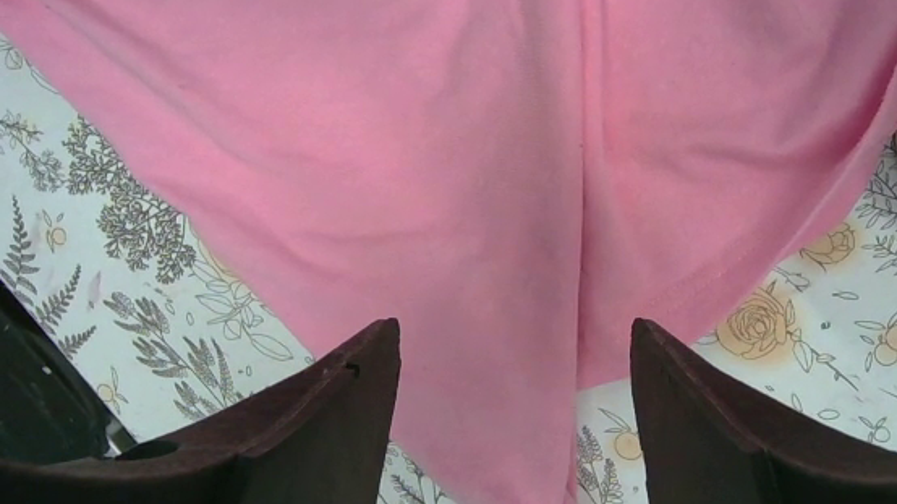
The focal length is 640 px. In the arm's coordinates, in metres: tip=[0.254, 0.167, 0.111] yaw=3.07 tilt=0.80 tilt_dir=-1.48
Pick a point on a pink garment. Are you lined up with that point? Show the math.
Pink garment: at (512, 106)
Where the gripper would land, going straight down: (551, 287)
Gap right in the image ≈ -0.016 m
Gap up in the image ≈ 0.065 m
Image right, in the arm's axes = (cos(yaw), sin(yaw)) = (cos(3.07), sin(3.07)) = (-0.997, 0.072)
Image up, in the arm's axes = (-sin(yaw), cos(yaw)) = (-0.072, -0.997)
Move = gap right · image right + gap up · image up = -0.016 · (-0.997, 0.072) + 0.065 · (-0.072, -0.997) = (0.011, -0.066) m
Goal = tip + move = (0.254, 0.167) + (0.011, -0.066) = (0.265, 0.101) m
Distance to move = √(0.011² + (-0.066)²) = 0.067 m
Lined up (within 0.02 m)? 0.067 ≥ 0.02, so no
